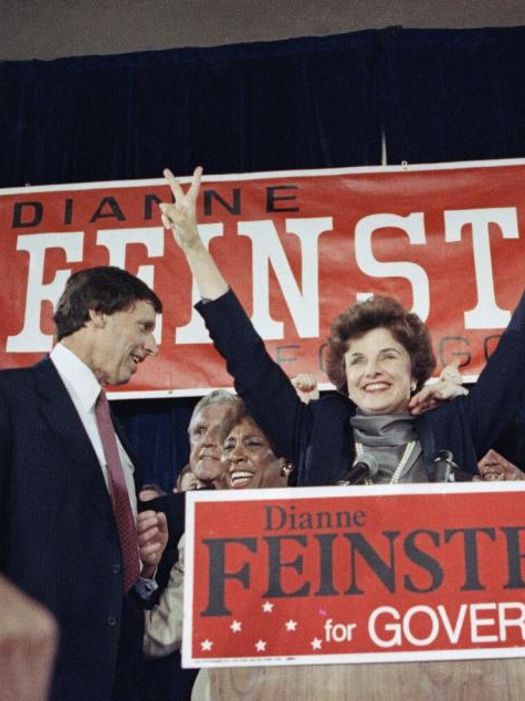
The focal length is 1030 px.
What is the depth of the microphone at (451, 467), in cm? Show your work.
Opposite edges: (433, 475), (475, 475)
True size across the line of sight ≈ 7.6 cm
Size in pixels = 475 - 433 = 42 px
Distance from the camera = focal length · true size / size in pixels = 1030 · 7.6 / 42 = 186.4 cm
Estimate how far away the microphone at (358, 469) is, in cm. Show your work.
Opposite edges: (337, 483), (374, 483)
True size across the line of sight ≈ 7.0 cm
Size in pixels = 374 - 337 = 37 px
Distance from the camera = focal length · true size / size in pixels = 1030 · 7.0 / 37 = 194.9 cm
